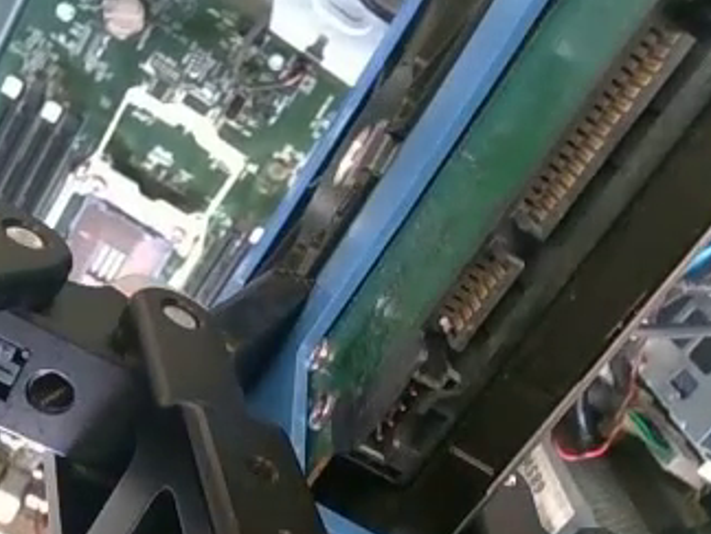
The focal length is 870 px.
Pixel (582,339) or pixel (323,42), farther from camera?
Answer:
pixel (323,42)
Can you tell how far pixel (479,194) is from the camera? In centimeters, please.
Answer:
11.9 centimetres
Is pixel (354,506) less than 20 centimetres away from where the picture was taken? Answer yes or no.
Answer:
yes
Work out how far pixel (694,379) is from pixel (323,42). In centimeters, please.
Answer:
21.8 centimetres
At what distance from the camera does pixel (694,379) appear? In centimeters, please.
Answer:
39.3 centimetres
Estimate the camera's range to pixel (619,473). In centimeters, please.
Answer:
48.2 centimetres
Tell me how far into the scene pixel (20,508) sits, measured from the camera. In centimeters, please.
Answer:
50.4 centimetres
